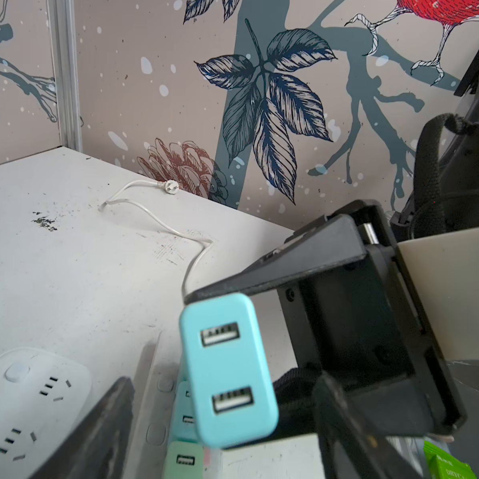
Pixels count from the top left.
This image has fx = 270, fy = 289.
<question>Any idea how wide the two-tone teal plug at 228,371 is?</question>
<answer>0.025 m</answer>
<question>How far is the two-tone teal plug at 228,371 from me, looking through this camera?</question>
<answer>0.085 m</answer>
